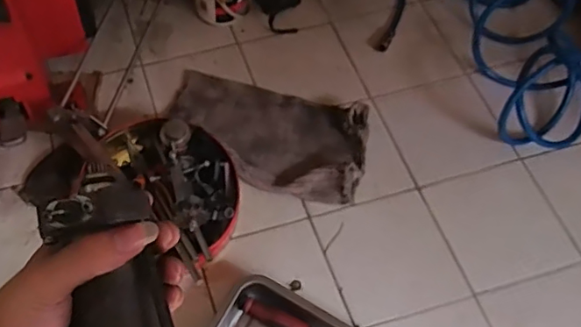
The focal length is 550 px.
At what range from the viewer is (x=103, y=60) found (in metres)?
1.076

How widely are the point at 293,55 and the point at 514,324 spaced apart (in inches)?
24.43

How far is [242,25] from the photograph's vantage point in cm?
114.6

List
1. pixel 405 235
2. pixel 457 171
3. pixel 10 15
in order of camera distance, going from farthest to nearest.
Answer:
pixel 457 171 > pixel 405 235 > pixel 10 15

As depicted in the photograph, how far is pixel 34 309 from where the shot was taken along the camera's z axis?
26.0 centimetres

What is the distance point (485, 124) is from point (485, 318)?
0.378 meters

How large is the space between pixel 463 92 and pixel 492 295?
40.0cm

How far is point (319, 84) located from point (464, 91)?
275 mm

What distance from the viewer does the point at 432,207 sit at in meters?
1.006

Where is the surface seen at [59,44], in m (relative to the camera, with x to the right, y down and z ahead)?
(-0.419, -0.216, 0.951)

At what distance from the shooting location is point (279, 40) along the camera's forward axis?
3.754 feet

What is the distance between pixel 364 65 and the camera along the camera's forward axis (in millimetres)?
1132

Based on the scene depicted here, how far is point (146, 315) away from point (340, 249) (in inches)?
26.26

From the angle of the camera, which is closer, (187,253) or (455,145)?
(187,253)

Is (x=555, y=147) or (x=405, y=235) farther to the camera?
(x=555, y=147)

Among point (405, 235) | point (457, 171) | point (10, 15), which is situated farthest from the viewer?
point (457, 171)

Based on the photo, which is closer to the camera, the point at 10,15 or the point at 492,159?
the point at 10,15

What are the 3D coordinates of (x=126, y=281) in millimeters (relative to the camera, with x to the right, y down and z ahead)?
(-87, 62, 277)

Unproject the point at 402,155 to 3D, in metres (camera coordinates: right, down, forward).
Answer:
(0.193, -0.012, 1.039)

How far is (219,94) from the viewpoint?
3.441 ft

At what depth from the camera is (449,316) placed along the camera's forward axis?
882 mm

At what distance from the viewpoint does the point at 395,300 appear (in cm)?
89.1

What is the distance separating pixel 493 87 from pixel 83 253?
1023 millimetres
